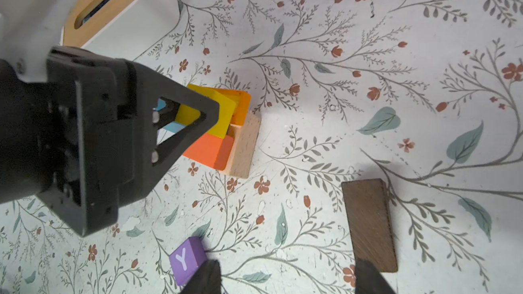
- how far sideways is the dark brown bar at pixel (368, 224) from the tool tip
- right: 6.1 centimetres
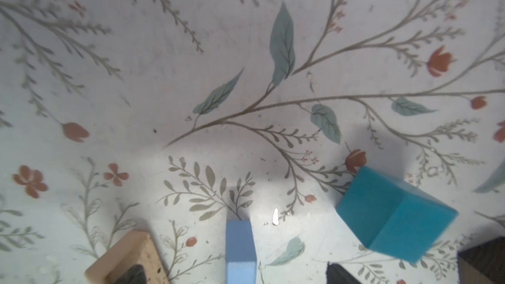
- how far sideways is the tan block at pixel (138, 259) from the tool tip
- left: 5.2 centimetres
